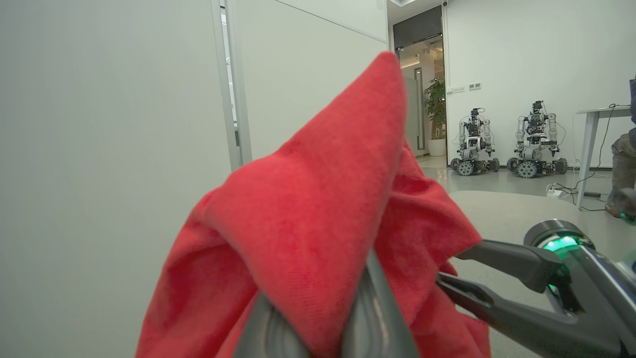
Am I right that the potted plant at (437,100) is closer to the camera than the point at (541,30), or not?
no
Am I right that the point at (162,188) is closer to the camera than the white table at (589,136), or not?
yes
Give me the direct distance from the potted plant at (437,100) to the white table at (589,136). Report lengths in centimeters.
293.7 centimeters
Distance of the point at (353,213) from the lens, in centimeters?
6.5 centimeters
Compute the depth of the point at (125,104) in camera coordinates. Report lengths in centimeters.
62.2 centimeters
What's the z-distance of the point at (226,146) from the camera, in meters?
0.819 meters
